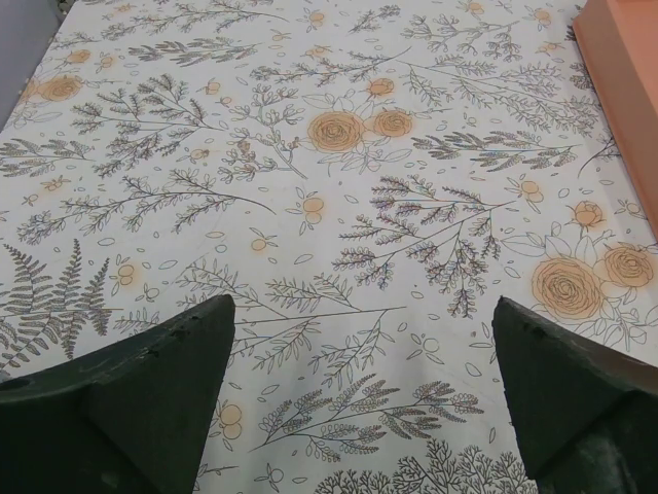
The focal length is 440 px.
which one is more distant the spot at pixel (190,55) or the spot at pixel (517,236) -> the spot at pixel (190,55)
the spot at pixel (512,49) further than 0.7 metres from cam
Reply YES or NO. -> NO
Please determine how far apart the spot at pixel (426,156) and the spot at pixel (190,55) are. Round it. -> 0.22 metres
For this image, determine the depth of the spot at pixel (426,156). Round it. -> 0.29 metres
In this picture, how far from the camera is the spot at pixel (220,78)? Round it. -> 0.35 metres
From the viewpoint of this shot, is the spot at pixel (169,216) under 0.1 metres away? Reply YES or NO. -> NO
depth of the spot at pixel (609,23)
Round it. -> 0.30 metres
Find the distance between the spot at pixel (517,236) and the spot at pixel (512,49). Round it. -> 0.18 metres
